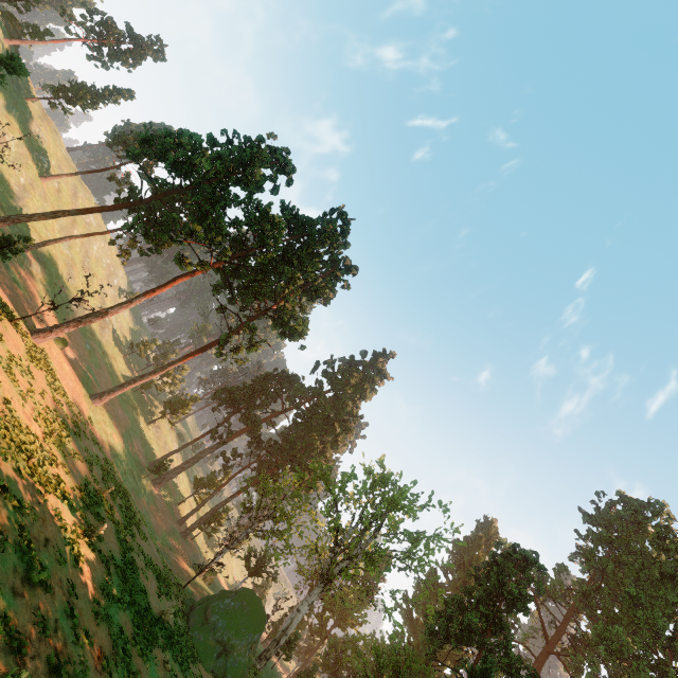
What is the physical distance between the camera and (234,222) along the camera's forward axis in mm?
37812

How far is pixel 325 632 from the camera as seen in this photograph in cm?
5541

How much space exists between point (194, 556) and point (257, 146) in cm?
4873

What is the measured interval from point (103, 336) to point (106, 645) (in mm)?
51902

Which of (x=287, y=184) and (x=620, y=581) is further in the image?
(x=620, y=581)

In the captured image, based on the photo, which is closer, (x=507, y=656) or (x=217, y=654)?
(x=217, y=654)

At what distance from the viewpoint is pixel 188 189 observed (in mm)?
34750

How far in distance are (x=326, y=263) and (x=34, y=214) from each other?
30879 mm

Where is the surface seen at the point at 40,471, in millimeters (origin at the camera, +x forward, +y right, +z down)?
(14672, -12907, 5754)

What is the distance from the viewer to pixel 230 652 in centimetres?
2539

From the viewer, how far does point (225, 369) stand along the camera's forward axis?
78.1 metres

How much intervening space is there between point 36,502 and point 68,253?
2233 inches

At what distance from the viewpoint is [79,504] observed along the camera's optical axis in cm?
1692

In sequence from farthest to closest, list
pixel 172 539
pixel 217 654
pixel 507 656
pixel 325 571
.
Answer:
1. pixel 172 539
2. pixel 325 571
3. pixel 507 656
4. pixel 217 654

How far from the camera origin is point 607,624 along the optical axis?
41156mm

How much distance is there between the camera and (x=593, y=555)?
44000mm

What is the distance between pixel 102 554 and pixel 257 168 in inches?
1343

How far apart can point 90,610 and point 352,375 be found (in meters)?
45.4

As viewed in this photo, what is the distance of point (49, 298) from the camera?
130 ft

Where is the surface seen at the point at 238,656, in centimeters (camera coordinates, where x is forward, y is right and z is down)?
(2553, -754, 2390)

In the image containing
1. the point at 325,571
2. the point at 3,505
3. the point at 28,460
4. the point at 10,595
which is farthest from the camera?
the point at 325,571

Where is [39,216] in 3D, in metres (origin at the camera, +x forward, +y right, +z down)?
(29.09, -25.68, -10.50)

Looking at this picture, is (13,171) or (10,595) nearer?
(10,595)
